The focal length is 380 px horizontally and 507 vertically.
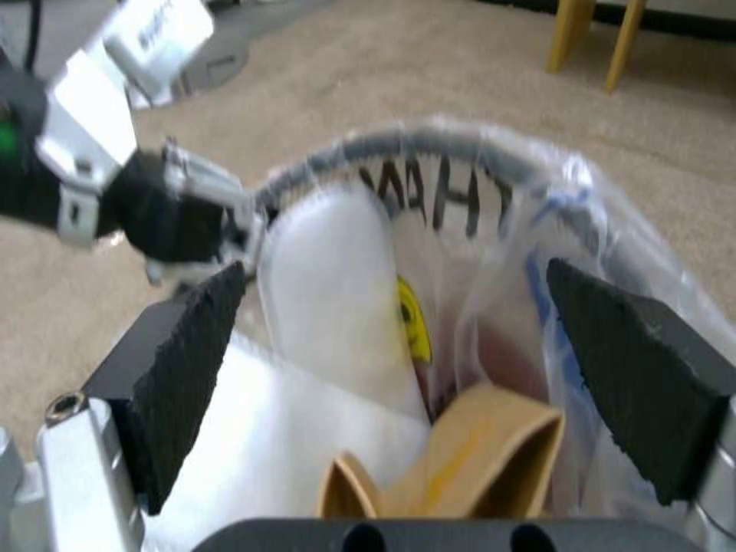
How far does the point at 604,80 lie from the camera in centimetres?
116.5

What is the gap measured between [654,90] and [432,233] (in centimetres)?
125.7

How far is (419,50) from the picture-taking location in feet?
4.757

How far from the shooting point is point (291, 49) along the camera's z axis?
160.7 centimetres

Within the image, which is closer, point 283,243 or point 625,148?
point 283,243

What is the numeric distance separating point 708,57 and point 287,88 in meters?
1.388

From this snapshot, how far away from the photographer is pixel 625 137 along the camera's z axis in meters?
0.961

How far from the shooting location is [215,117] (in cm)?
124.2

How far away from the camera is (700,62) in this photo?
3.900 feet

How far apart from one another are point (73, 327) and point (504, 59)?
54.13 inches

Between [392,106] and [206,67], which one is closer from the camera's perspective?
[392,106]

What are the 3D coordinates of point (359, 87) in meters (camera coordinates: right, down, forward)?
(-0.025, -0.493, 1.282)

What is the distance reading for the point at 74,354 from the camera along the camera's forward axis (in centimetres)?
66.4

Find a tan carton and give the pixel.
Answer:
[468,461]

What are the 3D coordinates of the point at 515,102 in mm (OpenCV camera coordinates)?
(445, -400, 1119)

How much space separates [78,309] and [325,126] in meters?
0.697

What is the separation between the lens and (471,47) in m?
1.422

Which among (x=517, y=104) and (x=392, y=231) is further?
(x=517, y=104)
